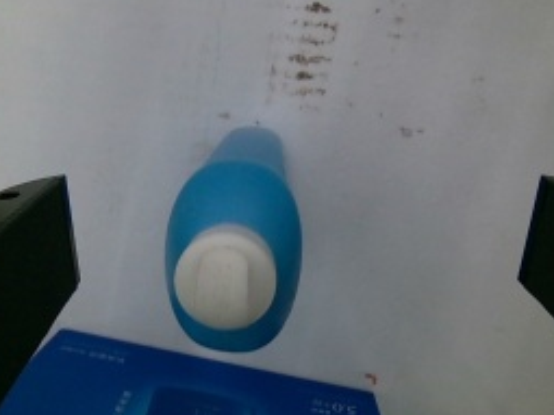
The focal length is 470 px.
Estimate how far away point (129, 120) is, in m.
0.334
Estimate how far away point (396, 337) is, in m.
0.355
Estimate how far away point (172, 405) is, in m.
0.302
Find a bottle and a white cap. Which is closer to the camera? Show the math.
Bottle: pixel (235, 222), depth ≈ 16.2 cm
White cap: pixel (227, 266), depth ≈ 14.0 cm
Compare the depths: 14.0 < 16.2
Answer: white cap
